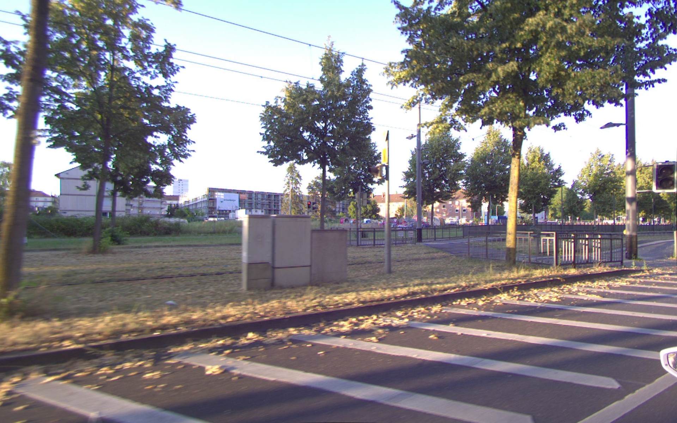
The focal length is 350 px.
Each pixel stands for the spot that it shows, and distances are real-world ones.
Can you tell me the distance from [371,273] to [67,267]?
301 inches

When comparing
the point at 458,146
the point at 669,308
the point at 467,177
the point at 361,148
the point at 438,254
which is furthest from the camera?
the point at 467,177

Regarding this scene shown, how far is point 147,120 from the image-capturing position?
1384cm

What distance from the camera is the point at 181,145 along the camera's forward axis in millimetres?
14931

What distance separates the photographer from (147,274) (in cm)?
803

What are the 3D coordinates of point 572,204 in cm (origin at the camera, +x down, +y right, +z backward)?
(-132, 3559, -5338)

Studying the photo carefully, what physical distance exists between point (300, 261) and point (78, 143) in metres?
11.5

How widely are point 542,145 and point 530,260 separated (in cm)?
4565

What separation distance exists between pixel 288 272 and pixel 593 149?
37.2 m

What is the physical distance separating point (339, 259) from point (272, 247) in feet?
4.96

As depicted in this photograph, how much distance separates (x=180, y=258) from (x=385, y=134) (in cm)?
749

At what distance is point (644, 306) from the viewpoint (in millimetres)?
5780

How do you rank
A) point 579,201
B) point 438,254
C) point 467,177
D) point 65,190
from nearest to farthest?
1. point 438,254
2. point 467,177
3. point 579,201
4. point 65,190

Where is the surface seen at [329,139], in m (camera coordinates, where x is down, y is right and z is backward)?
(-3.88, -0.64, -18.84)

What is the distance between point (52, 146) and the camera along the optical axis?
1401cm

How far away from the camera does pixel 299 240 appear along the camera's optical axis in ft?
22.6

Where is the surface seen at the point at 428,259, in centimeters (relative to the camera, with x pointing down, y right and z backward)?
(139, 280, -1111)

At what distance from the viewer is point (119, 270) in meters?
8.49

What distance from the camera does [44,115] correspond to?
1288 centimetres

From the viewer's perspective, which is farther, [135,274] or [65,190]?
[65,190]

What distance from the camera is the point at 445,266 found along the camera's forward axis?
29.4 ft

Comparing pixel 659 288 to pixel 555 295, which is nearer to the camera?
pixel 555 295
